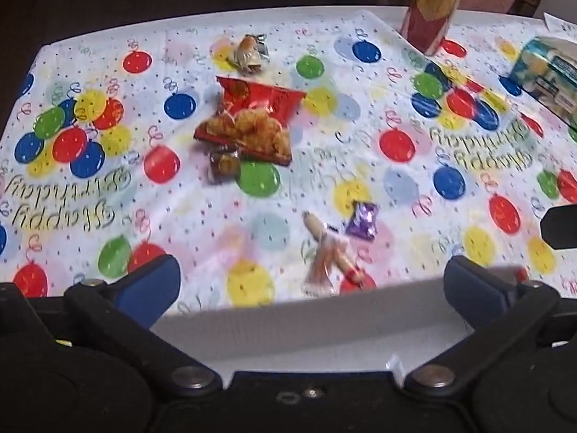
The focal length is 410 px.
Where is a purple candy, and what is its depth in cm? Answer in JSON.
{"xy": [363, 221], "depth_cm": 39.9}
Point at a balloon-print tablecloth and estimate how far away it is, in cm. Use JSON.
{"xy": [433, 119], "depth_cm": 50.7}
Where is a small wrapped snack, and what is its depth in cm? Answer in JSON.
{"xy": [249, 54], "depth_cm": 49.4}
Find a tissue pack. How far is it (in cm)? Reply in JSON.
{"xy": [559, 81], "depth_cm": 52.3}
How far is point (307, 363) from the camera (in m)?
0.31
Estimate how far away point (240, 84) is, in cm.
42.4
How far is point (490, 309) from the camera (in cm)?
10.1
